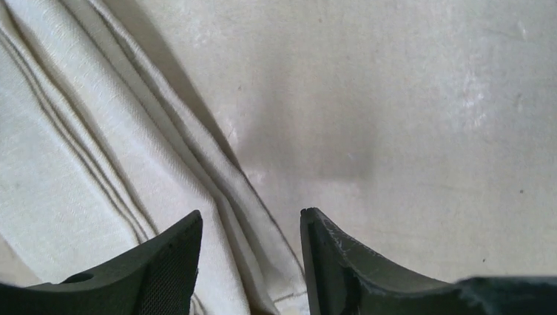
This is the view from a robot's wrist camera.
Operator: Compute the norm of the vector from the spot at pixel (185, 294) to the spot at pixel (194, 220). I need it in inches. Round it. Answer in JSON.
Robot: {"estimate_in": 1}
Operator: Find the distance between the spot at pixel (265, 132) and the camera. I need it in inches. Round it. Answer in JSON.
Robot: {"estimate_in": 6}
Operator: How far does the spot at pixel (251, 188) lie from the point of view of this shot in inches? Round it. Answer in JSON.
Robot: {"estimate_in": 7}
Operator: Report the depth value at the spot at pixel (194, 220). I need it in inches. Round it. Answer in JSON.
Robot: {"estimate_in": 5}
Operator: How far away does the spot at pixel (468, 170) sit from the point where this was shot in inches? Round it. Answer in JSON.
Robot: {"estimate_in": 6}
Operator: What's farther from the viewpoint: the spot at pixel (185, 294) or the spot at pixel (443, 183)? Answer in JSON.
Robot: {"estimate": "spot at pixel (443, 183)"}
